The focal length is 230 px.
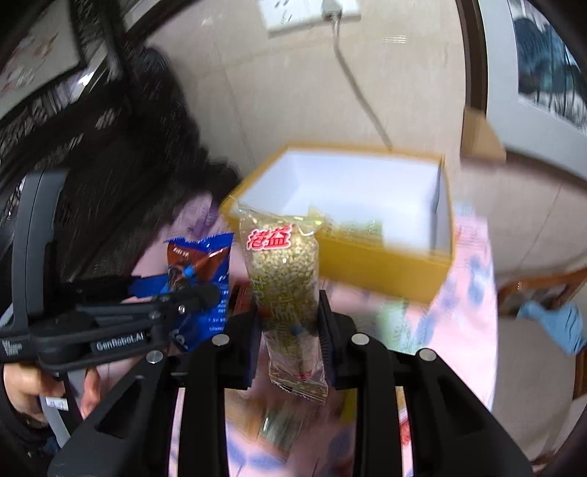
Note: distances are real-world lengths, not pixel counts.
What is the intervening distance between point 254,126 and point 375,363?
1.657 feet

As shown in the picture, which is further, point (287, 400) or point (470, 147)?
point (470, 147)

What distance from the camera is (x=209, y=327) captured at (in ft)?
0.521

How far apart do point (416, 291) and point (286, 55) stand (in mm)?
441

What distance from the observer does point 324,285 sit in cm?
33.5

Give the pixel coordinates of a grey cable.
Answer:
[358, 92]

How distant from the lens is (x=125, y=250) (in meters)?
0.406

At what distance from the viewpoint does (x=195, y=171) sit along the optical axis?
51.2 cm

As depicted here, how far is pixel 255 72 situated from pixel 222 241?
38.1cm

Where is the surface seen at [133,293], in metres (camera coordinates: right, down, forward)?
(-0.138, 0.047, 0.158)

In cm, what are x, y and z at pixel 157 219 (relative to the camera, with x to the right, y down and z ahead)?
(-32.3, -4.9, 47.5)

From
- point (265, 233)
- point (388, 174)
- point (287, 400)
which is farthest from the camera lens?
point (388, 174)

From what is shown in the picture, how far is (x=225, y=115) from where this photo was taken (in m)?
0.456

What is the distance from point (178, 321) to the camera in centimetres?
13.0

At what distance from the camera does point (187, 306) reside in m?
0.137

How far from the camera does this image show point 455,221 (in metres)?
0.353

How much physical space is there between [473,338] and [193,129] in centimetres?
64.1

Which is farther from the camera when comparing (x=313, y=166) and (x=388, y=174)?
(x=313, y=166)
